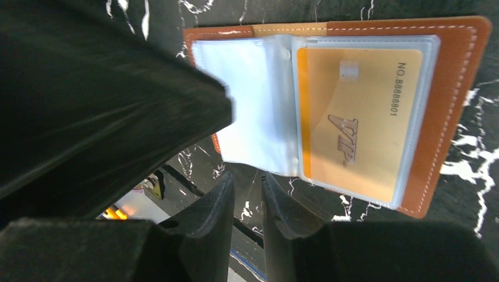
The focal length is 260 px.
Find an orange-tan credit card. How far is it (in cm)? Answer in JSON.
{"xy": [358, 82], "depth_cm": 11.8}
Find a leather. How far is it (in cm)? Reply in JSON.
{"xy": [461, 32], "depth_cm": 9.1}
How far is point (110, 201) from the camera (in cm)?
8.0
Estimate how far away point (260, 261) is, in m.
0.323
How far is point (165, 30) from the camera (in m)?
0.191
